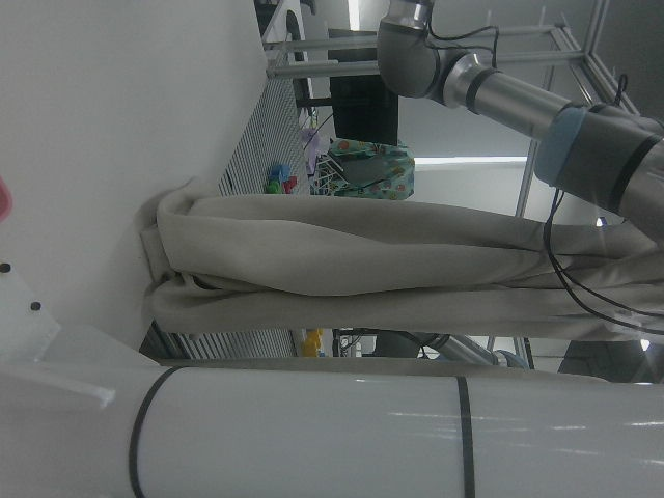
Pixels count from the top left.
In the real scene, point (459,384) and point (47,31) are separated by fifty-nine centimetres, point to point.
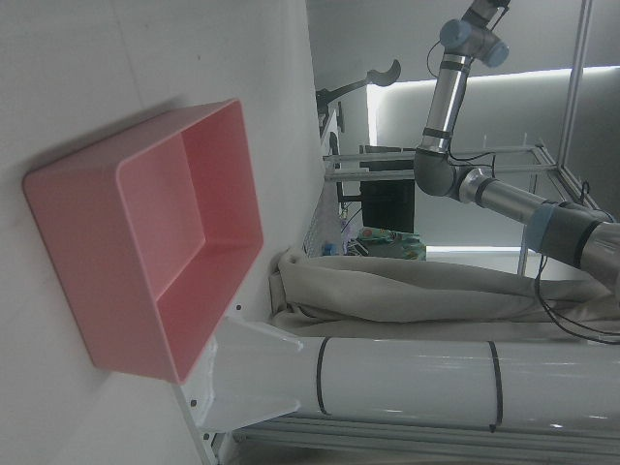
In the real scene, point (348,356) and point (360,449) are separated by twenty-three centimetres, point to point.
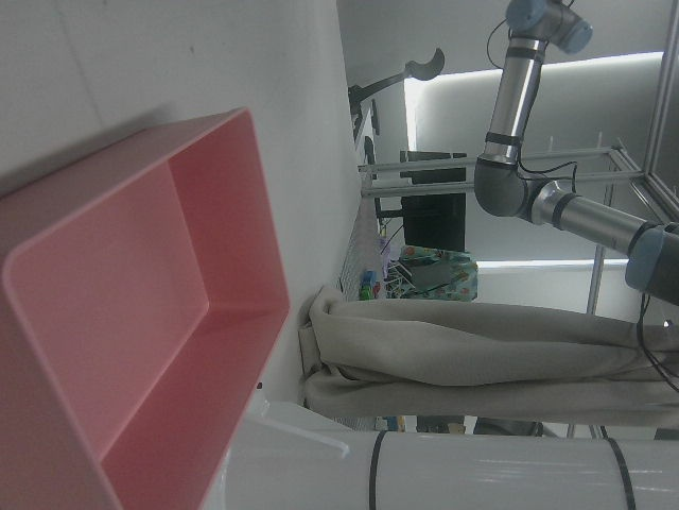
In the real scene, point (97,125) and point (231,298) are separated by twenty-five centimetres, point to point.
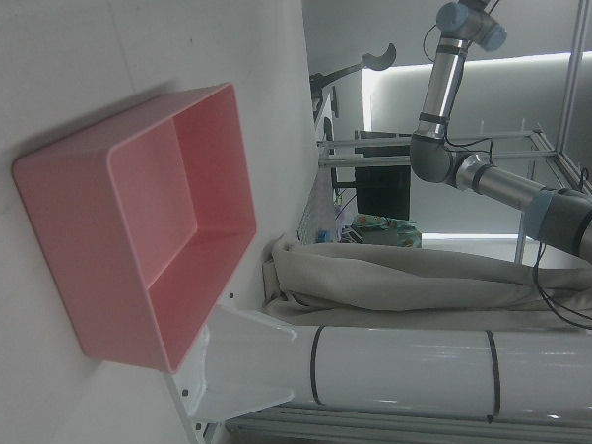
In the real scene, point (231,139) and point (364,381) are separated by forty-one centimetres, point to point.
